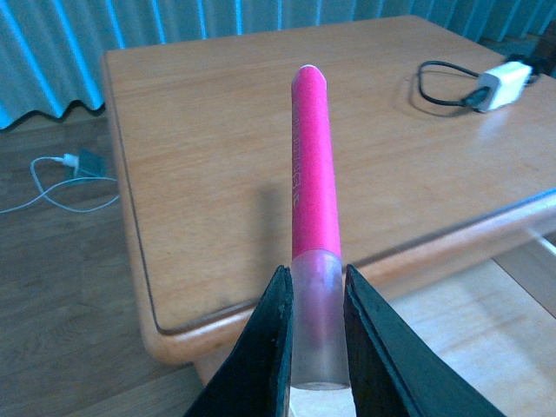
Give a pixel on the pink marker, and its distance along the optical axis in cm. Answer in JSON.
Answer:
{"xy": [311, 165], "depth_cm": 13.0}

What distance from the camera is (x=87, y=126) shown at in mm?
1173

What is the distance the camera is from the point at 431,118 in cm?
32.7

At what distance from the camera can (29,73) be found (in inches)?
41.68

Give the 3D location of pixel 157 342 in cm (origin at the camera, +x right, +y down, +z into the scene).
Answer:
(-6.2, 6.7, 17.8)

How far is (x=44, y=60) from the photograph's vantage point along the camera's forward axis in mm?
1071

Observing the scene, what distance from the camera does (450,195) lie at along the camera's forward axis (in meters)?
0.25

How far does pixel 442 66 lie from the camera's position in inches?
16.26

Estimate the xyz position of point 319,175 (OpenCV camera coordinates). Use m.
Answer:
(0.015, -0.014, 0.127)

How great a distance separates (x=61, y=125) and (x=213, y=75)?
3.431 ft

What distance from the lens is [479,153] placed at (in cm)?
29.0

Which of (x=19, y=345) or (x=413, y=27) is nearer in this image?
(x=413, y=27)

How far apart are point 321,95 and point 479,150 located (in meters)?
0.20

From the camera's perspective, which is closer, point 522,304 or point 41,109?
point 522,304

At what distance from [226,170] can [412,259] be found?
0.14 m

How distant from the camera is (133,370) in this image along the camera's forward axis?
25.91 inches

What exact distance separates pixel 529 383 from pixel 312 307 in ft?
1.28
